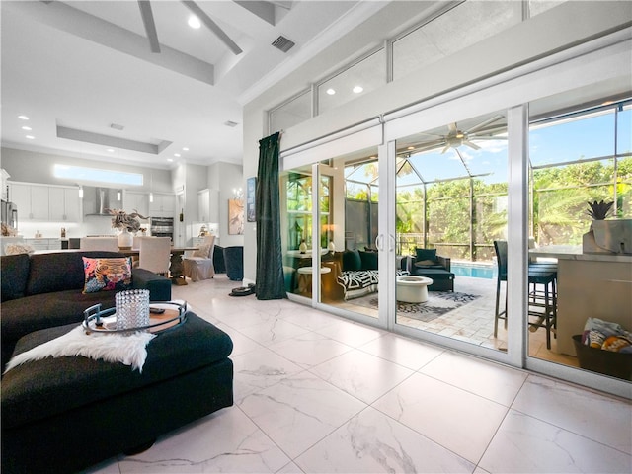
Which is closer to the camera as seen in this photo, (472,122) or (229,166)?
(472,122)

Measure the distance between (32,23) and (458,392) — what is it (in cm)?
546

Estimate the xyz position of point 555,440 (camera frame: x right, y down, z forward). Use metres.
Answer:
(1.22, 1.04, 1.43)

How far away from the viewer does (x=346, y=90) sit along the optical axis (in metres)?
3.50

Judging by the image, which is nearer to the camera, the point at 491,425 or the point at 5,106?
the point at 491,425

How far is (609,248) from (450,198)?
2.08m

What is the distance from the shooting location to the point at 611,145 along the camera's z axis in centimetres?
215

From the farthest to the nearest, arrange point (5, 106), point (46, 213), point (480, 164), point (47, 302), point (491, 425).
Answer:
point (46, 213) > point (5, 106) > point (480, 164) > point (47, 302) > point (491, 425)

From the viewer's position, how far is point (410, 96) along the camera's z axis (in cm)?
271

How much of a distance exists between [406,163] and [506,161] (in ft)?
3.66

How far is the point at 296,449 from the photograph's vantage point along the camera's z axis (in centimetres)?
138

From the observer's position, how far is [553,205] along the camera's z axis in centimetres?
232

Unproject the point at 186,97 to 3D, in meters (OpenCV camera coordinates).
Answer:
(-2.24, -2.41, 4.82)

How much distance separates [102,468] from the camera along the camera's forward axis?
1290 mm

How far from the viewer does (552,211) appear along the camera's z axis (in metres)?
2.32

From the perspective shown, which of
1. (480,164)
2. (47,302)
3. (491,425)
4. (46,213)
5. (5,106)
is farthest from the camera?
(46,213)

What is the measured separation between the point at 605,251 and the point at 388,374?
1838 millimetres

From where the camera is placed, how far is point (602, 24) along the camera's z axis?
5.80 ft

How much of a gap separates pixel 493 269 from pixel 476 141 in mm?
1647

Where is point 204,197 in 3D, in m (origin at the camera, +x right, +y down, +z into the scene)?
(-3.46, -1.25, 8.71)

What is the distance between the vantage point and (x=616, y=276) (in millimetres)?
2025

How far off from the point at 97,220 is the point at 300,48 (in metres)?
7.90

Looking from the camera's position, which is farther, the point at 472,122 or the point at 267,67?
the point at 267,67
